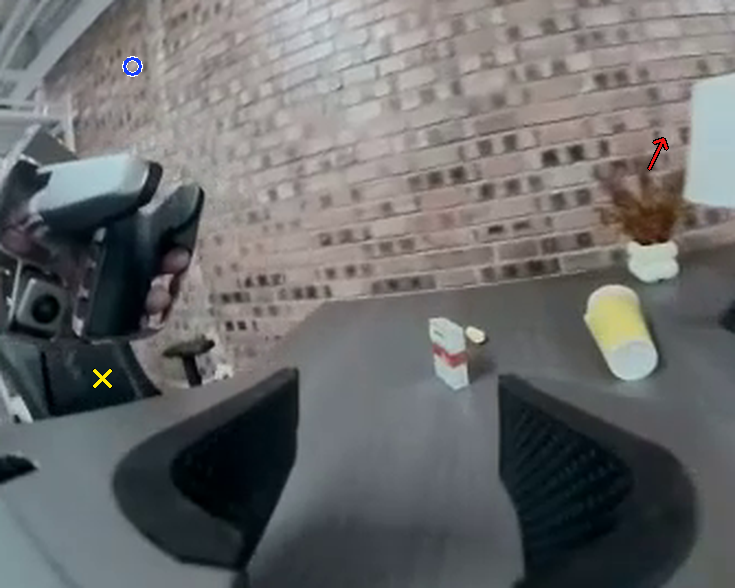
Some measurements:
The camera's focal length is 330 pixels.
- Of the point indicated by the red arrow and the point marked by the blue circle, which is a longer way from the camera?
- The point marked by the blue circle
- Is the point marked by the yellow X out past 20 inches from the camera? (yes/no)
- Yes
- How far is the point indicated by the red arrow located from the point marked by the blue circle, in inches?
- 83.7 inches
